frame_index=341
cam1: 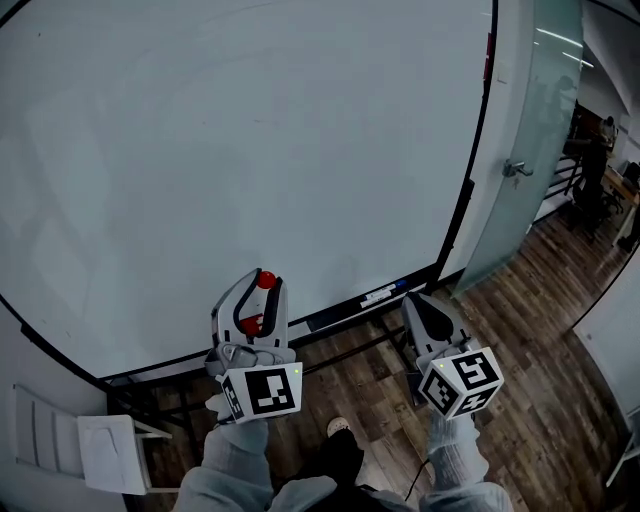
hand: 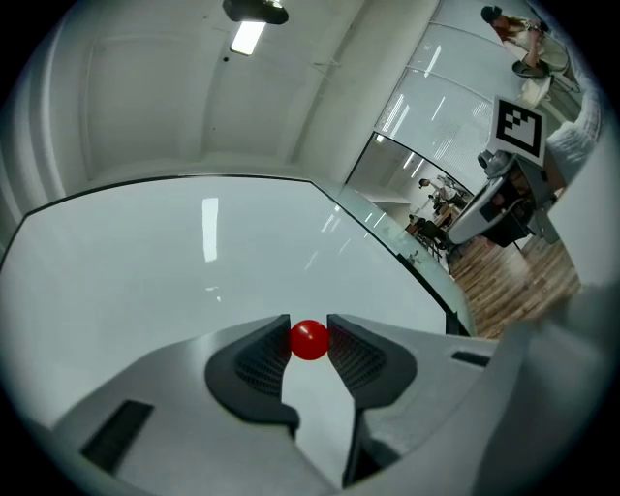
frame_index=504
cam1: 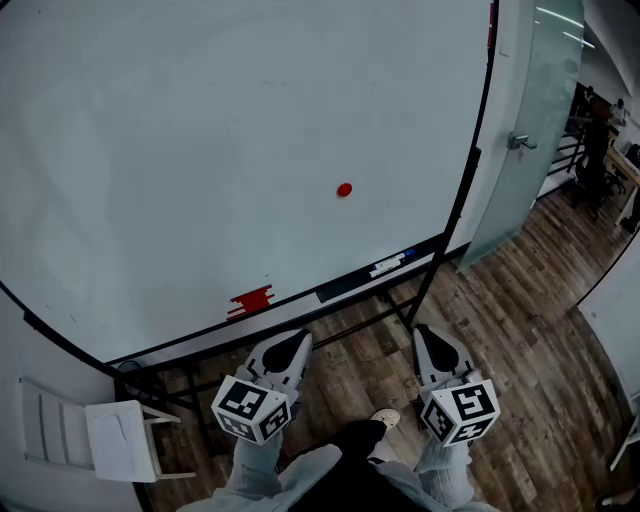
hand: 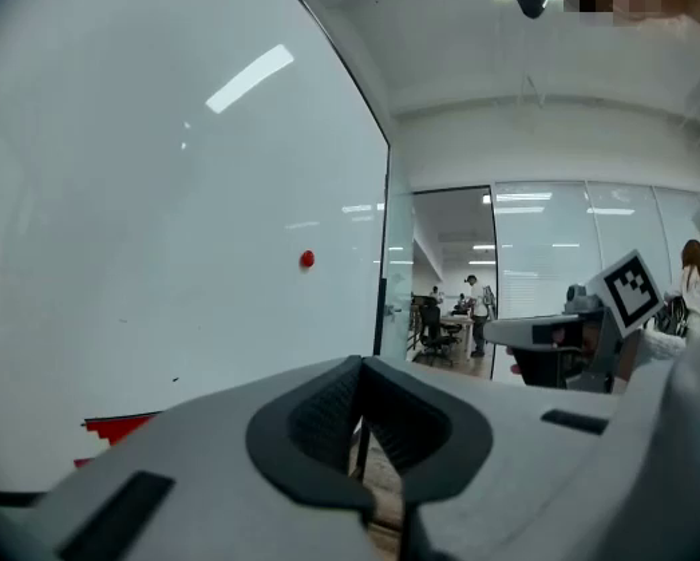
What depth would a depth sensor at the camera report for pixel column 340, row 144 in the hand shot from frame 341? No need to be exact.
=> 197 cm from the camera.
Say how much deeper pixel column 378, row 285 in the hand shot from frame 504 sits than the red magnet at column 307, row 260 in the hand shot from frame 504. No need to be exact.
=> 33 cm behind.
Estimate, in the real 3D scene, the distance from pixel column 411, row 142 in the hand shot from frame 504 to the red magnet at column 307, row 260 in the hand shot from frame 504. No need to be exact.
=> Just about 267 cm.
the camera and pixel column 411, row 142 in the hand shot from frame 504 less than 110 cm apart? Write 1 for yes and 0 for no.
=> 0
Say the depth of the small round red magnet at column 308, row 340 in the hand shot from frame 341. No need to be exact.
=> That's 9 cm.
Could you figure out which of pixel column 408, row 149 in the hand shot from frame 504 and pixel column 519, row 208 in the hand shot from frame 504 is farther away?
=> Pixel column 408, row 149 in the hand shot from frame 504 is more distant.
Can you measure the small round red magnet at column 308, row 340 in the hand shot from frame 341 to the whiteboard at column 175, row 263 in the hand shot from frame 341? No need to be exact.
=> Close to 24 cm.
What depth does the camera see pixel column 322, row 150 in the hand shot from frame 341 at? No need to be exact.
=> Its depth is about 221 cm.
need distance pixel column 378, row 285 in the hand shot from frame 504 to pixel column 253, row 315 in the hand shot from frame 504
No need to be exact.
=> Around 48 cm.
